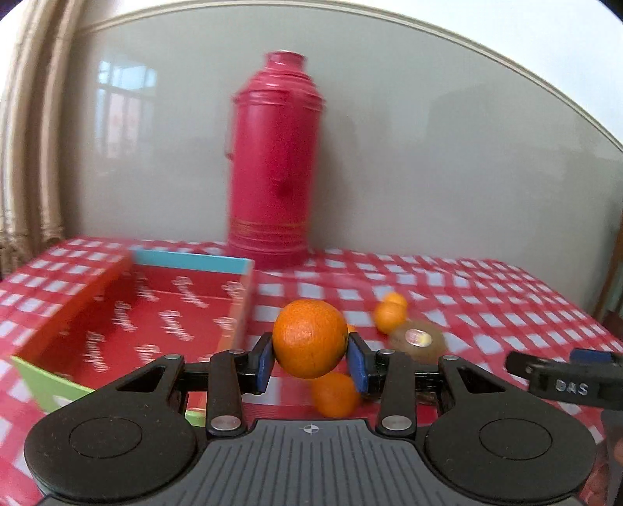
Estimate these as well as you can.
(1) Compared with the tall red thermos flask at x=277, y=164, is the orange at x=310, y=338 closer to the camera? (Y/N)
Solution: Y
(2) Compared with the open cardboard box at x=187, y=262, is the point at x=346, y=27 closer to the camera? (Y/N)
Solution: N
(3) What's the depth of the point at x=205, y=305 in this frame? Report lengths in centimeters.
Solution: Close to 33 cm.
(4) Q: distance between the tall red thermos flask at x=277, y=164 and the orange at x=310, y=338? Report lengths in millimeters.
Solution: Roughly 325 mm in a straight line.
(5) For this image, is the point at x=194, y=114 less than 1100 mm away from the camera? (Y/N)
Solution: Y
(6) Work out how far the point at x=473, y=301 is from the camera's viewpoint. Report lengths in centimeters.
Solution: Close to 43 cm.
